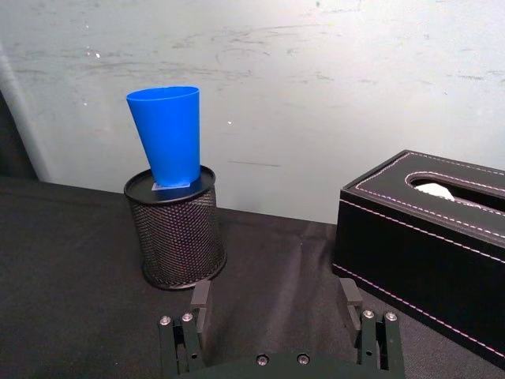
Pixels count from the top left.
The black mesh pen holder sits 10.5 in from the camera.
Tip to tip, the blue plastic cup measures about 3.6 in.
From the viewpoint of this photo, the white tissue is 10.5 in away.
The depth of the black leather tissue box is 8.8 in.
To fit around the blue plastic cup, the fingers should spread 1.9 in.
